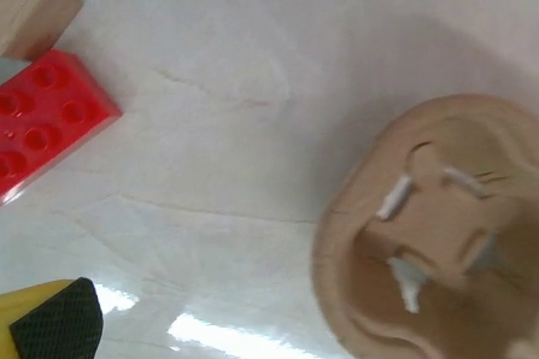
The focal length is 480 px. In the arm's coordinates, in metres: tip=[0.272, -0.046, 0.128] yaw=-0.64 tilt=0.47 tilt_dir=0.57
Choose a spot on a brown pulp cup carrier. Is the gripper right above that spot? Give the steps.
Brown pulp cup carrier: pixel (456, 240)
Spot straight below the gripper: (283, 204)
Error right in the picture ≈ 0.077 m
Error up in the picture ≈ -0.018 m
Picture right, in the arm's axes = (cos(yaw), sin(yaw)) = (cos(-0.64), sin(-0.64)) = (0.802, -0.597)
Picture up, in the arm's axes = (-sin(yaw), cos(yaw)) = (0.597, 0.802)
Move = error right × picture right + error up × picture up = 0.077 × (0.802, -0.597) + (-0.018) × (0.597, 0.802) = (0.051, -0.060) m
Goal = tip + move = (0.272, -0.046) + (0.051, -0.060) = (0.323, -0.106) m
Distance to move = √(0.051² + (-0.060)²) = 0.079 m
Lined up (within 0.02 m)? 0.079 ≥ 0.02, so no
